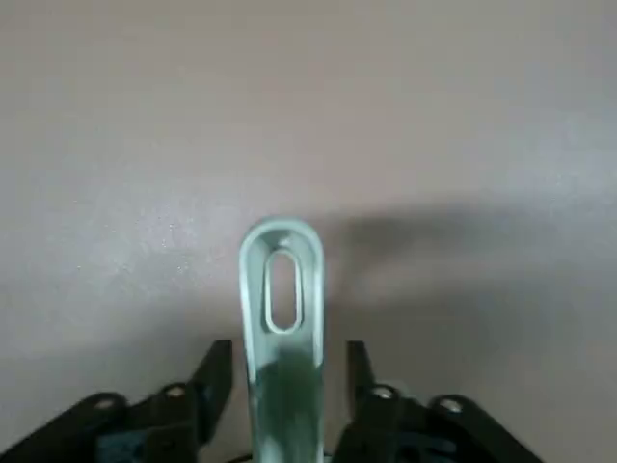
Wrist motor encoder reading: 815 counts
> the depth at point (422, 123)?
23.0 centimeters.
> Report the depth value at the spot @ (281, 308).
22.3 centimeters.
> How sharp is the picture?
It is fairly soft and slightly blurry, with little fine detail.
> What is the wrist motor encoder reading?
815 counts
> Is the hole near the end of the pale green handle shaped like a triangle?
No, the hole is a long rounded slot.
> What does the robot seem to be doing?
Grasping or holding a handled object
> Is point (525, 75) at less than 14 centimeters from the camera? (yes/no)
No.
